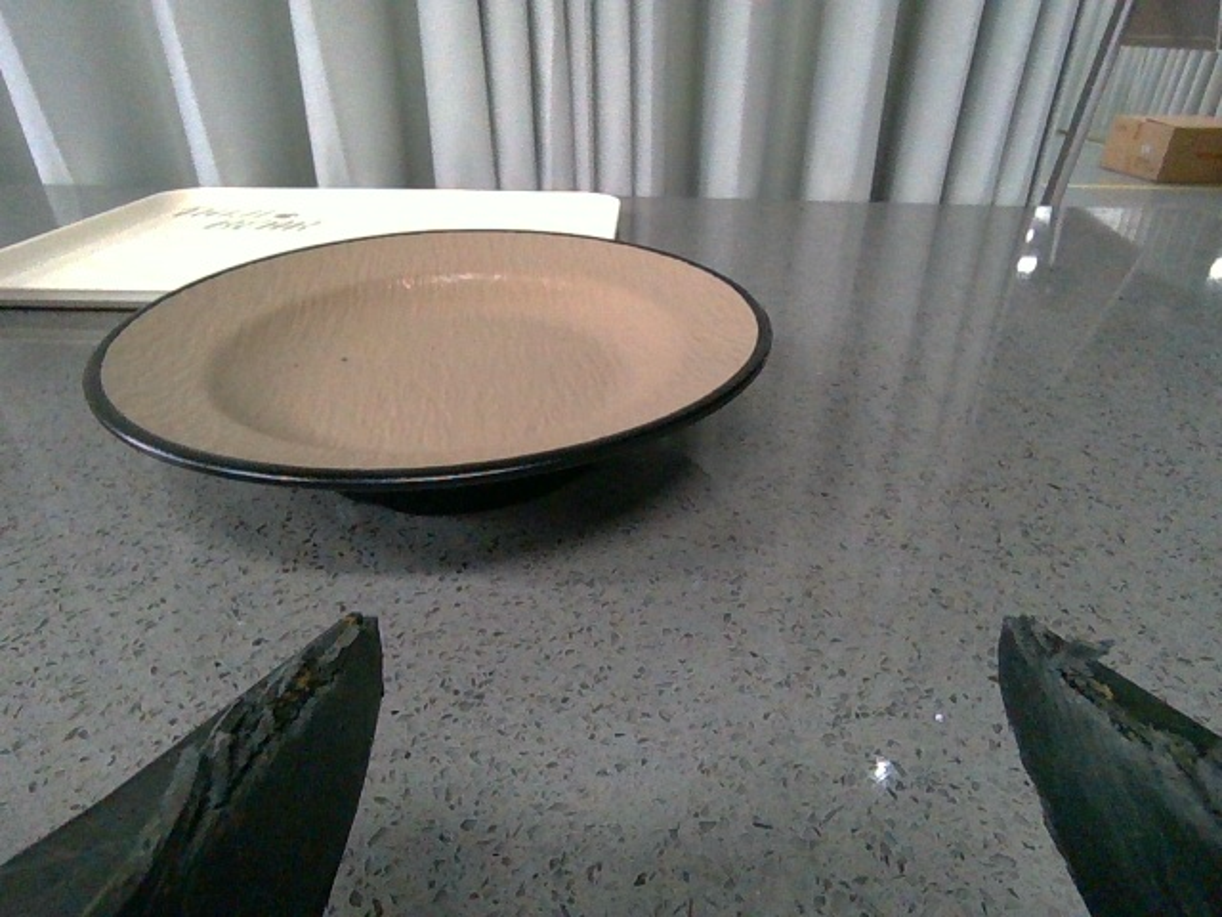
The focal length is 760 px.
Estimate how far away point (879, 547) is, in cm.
23.4
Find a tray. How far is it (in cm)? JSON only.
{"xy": [134, 253], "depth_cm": 51.2}
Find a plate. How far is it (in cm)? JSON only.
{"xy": [409, 362], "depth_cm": 30.8}
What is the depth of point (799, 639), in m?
0.199
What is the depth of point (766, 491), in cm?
26.2
